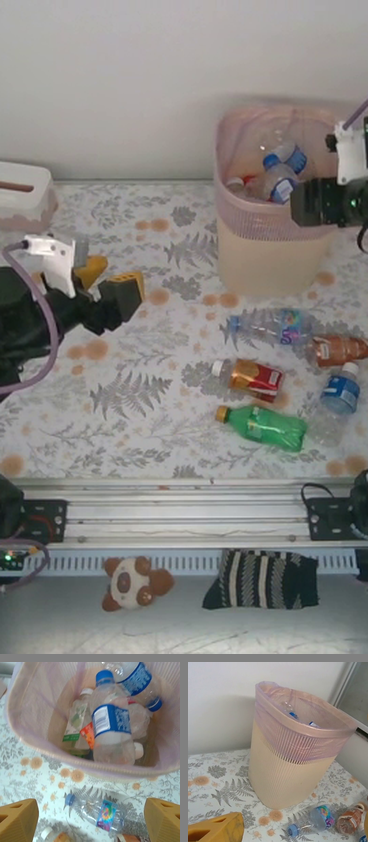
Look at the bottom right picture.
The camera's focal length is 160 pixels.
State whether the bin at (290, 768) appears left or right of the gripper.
left

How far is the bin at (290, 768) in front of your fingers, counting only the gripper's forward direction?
approx. 27.3 centimetres

